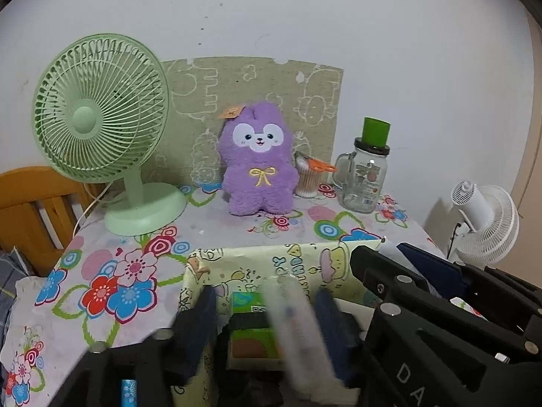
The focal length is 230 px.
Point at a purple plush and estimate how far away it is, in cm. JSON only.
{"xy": [256, 141], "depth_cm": 37.7}
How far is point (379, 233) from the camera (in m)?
0.387
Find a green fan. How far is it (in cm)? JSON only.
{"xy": [100, 100], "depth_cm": 18.5}
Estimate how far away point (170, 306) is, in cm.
24.7
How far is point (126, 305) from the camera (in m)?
0.238
